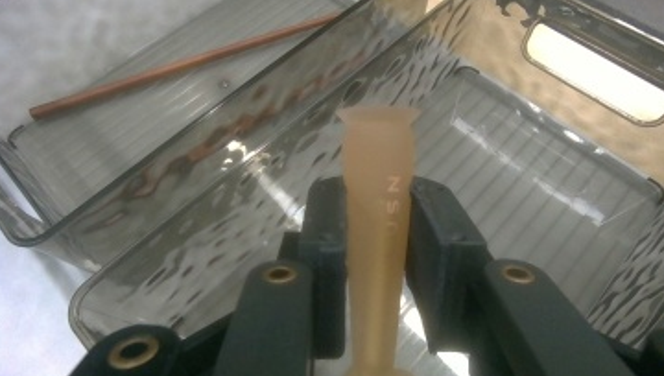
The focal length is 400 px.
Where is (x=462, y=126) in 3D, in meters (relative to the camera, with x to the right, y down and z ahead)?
(0.084, -0.040, 0.255)

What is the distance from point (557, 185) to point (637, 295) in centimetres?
7.9

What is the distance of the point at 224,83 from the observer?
0.923 ft

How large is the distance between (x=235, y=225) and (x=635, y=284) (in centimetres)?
18.8

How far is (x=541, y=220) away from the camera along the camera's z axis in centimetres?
22.4

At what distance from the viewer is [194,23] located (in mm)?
312

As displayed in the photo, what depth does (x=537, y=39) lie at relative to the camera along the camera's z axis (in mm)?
228

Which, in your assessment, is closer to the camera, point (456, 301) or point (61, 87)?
point (456, 301)

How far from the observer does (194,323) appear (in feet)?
0.678

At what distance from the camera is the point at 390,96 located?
0.737 ft

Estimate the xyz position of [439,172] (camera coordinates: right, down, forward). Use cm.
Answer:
(6.5, -1.0, 24.0)

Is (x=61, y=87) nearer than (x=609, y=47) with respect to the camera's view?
No

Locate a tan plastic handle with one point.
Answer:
(375, 190)

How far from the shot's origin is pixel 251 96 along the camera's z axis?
0.186 m

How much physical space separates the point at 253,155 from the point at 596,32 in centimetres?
18.5

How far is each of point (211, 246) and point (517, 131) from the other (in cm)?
19.6

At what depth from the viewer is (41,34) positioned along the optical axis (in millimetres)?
246

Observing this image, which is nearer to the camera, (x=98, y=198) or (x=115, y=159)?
(x=98, y=198)
